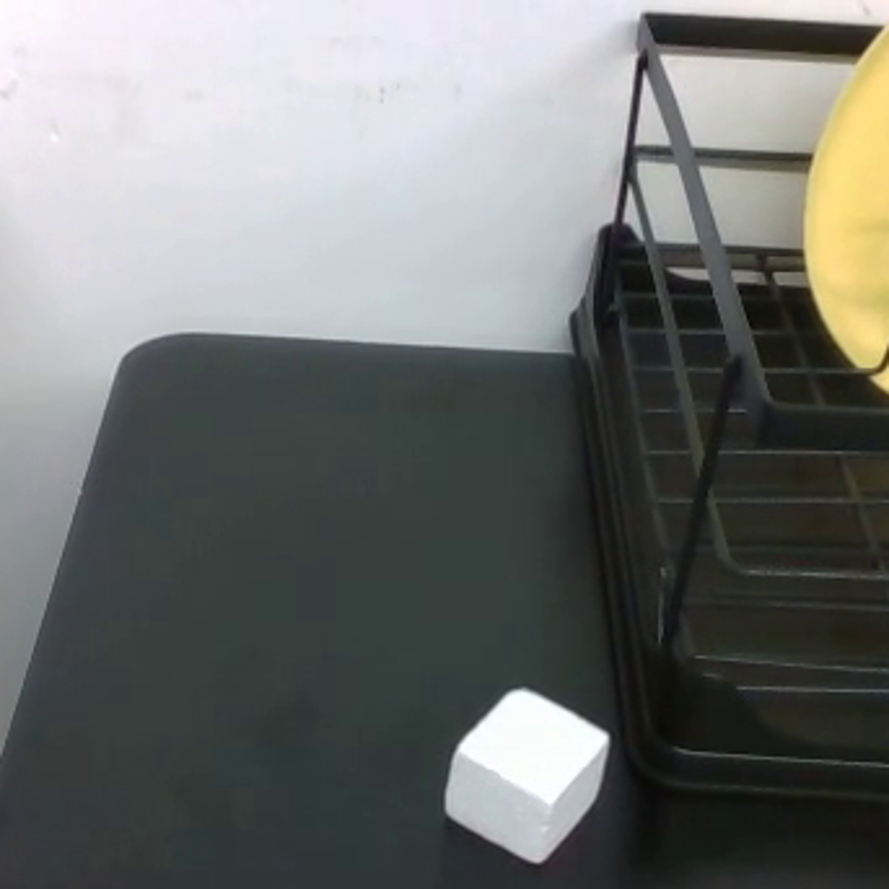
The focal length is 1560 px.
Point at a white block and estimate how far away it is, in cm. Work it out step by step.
Position in the image: (527, 776)
Opposite edges: (490, 841), (560, 708)
Size in pixels = √((560 - 490)² + (841 - 708)²) = 150 px
True size ≈ 4.4 cm
Distance = focal length · true size / size in pixels = 1560 · 4.4 / 150 = 45.8 cm
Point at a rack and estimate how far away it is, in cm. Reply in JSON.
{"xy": [882, 597], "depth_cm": 55.3}
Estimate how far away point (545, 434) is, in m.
0.64
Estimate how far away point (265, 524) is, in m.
0.58
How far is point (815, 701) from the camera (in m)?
0.49
